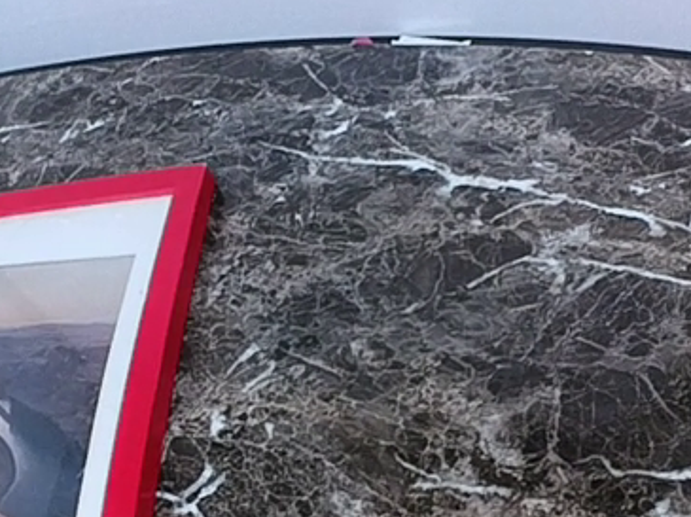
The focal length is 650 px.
Q: As seen in the photo, which lies farther from the camera: the spot at <657, 510> or the spot at <445, 214>?
A: The spot at <445, 214> is further.
Q: From where this photo was taken, how far away is the spot at <330, 339>?
A: Roughly 35.9 cm from the viewpoint.
Q: I'm wondering how far the spot at <627, 470> is from the spot at <519, 300>.
A: The distance is about 11.2 cm.
Q: Camera-to-spot at <489, 290> range?
A: About 35.8 cm from the camera.
Q: At what distance from the camera does the spot at <627, 470> appear?
A: About 28.4 cm from the camera.
